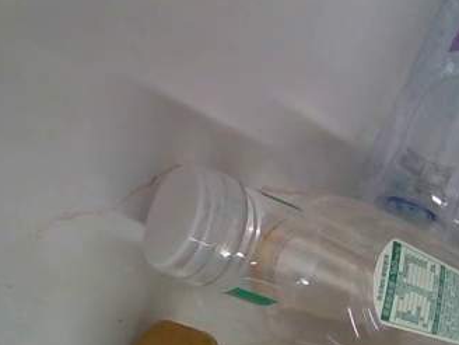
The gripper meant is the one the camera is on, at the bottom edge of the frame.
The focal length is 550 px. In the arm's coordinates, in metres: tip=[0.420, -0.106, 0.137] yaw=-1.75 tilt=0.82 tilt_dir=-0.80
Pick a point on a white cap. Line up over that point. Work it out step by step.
White cap: pixel (202, 219)
Where the gripper would land: (27, 285)
Error right in the image ≈ 0.044 m
Error up in the image ≈ 0.022 m
Image right, in the arm's axes = (cos(yaw), sin(yaw)) = (cos(-1.75), sin(-1.75)) = (-0.178, -0.984)
Image up, in the arm's axes = (-sin(yaw), cos(yaw)) = (0.984, -0.178)
Move = error right × image right + error up × image up = 0.044 × (-0.178, -0.984) + 0.022 × (0.984, -0.178) = (0.014, -0.047) m
New position = tip + move = (0.420, -0.106) + (0.014, -0.047) = (0.434, -0.153) m
Length of the move = √(0.014² + (-0.047)²) = 0.049 m
Lined up before moving (within 0.02 m)? 0.049 ≥ 0.02, so no
